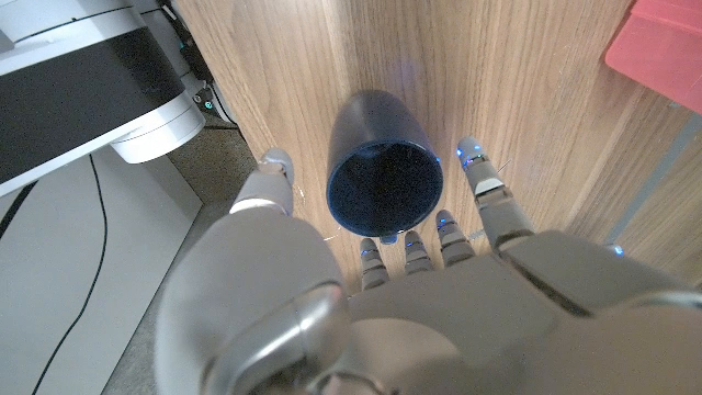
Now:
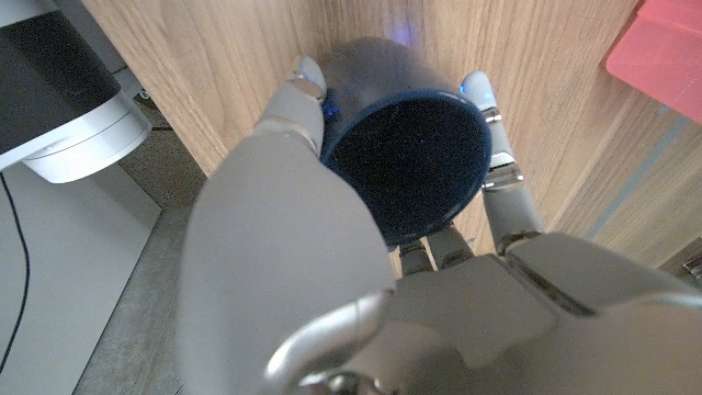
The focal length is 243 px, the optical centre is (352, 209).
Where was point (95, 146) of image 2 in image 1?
[164, 133]
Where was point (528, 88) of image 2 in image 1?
[530, 80]
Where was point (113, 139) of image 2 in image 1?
[177, 129]
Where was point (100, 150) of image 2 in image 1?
[167, 137]
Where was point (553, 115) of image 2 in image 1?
[558, 107]
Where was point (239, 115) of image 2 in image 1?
[281, 101]
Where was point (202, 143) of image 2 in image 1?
[251, 123]
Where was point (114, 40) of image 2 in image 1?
[198, 41]
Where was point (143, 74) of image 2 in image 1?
[214, 66]
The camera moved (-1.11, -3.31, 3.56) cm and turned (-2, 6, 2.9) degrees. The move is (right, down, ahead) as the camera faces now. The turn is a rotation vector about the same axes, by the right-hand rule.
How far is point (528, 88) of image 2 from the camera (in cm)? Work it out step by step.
Match in image 1: (530, 80)
Lens distortion: small, but non-square pixels can throw off triangulation
Estimated depth ≈ 20.3 cm
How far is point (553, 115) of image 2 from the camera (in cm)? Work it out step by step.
Match in image 1: (558, 107)
Lens distortion: small, but non-square pixels can throw off triangulation
Estimated depth ≈ 22.5 cm
